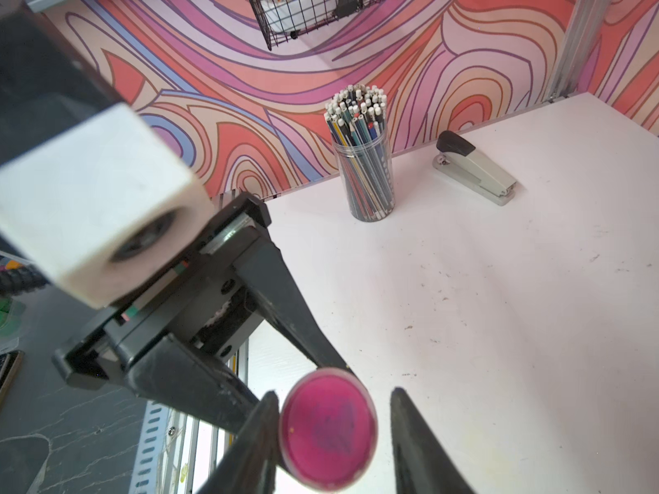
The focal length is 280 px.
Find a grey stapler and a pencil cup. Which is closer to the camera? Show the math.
Grey stapler: pixel (461, 161), depth ~ 46.7 cm
Pencil cup: pixel (363, 161), depth ~ 40.3 cm
Depths: 40.3 < 46.7
Closer: pencil cup
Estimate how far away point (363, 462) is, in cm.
8.8
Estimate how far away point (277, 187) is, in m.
0.662
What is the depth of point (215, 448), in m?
0.350
